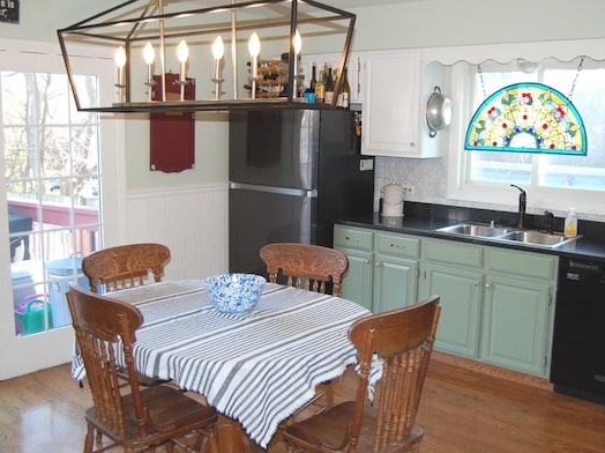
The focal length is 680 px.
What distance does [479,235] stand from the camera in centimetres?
451

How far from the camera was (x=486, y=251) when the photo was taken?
4.01m

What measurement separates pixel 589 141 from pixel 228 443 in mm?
2889

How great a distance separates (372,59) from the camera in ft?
15.2

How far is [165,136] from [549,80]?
8.47 feet

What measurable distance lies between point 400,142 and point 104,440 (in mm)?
2595

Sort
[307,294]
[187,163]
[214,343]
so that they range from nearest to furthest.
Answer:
[214,343]
[307,294]
[187,163]

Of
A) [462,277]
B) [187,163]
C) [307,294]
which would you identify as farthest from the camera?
[187,163]

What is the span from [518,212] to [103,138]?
274cm

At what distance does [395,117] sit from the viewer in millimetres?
4577

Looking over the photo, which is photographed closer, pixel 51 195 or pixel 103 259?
pixel 103 259

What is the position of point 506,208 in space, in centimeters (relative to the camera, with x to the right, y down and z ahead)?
(136, -12, 451)

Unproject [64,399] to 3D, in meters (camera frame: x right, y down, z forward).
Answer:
(-1.31, 0.95, 3.79)

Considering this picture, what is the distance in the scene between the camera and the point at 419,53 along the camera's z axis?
14.5 feet

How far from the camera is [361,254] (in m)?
4.58

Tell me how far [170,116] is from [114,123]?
415 mm

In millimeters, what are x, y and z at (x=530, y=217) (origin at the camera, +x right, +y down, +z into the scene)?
(1490, -57, 4391)

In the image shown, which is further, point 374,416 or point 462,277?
point 462,277

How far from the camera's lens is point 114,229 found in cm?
456

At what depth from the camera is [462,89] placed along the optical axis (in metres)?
4.66

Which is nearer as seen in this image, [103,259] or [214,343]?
[214,343]

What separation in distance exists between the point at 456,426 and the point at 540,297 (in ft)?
3.04

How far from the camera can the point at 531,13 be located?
3.99m
